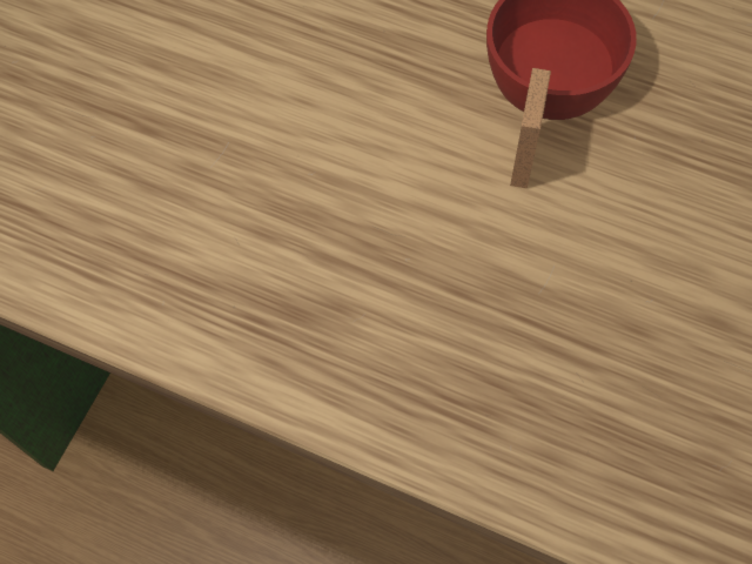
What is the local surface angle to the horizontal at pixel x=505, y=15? ~81 deg
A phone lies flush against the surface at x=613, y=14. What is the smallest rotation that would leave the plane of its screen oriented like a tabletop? ~84 deg
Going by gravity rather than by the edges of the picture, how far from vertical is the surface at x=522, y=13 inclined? ~14 deg
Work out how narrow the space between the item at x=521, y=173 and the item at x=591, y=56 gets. ~0.7 cm
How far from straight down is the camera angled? ~25 deg
